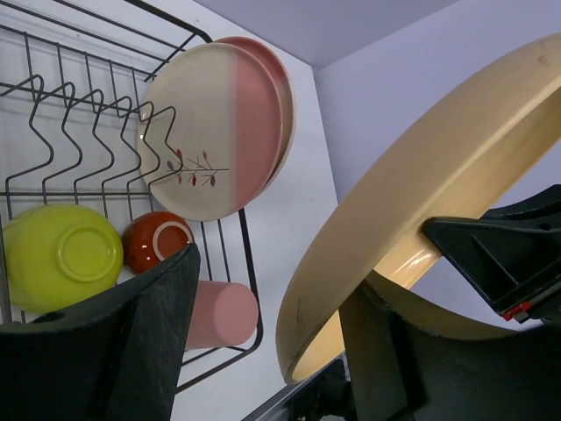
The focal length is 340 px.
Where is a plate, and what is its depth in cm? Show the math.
Location: (219, 153)
Edges: (189, 219), (231, 45)
Span in the image = √((231 - 189)² + (219 - 45)²) = 179 px
Actual span ≈ 20.9 cm
Distance = focal length × actual span / span in the image = 340 × 20.9 / 179 = 39.7 cm
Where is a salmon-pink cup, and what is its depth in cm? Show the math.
Location: (224, 316)
Edges: (219, 346), (231, 284)
Span in the image = √((231 - 219)² + (346 - 284)²) = 63 px
Actual span ≈ 6.0 cm
Distance = focal length × actual span / span in the image = 340 × 6.0 / 63 = 32.4 cm
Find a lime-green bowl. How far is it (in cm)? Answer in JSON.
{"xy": [63, 247], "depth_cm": 29.3}
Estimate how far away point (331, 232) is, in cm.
10.7
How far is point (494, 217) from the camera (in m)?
0.25
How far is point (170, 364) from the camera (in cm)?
11.1
